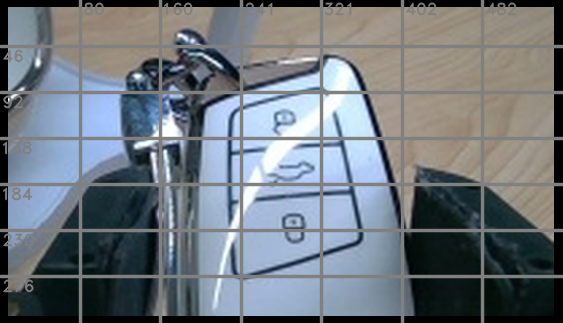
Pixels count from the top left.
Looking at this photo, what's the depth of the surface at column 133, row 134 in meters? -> 0.105 m
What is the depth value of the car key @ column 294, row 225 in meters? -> 0.098 m
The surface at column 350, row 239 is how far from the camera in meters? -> 0.098 m
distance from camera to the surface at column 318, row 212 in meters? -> 0.100 m
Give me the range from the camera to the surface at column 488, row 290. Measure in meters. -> 0.079 m
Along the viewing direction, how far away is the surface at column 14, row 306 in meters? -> 0.066 m
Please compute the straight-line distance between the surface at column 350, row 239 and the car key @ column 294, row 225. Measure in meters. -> 0.010 m
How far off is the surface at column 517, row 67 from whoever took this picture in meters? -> 0.423 m
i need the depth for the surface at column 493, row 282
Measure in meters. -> 0.078 m
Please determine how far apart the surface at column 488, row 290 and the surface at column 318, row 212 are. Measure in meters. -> 0.031 m
